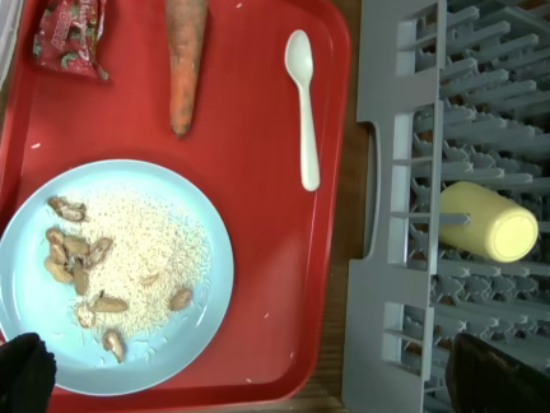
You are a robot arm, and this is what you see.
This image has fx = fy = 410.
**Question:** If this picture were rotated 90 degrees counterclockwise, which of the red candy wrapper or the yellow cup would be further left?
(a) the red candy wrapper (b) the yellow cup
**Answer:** a

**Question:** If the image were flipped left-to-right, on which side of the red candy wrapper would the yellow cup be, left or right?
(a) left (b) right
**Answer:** a

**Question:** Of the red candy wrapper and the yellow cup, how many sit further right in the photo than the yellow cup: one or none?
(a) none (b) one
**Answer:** a

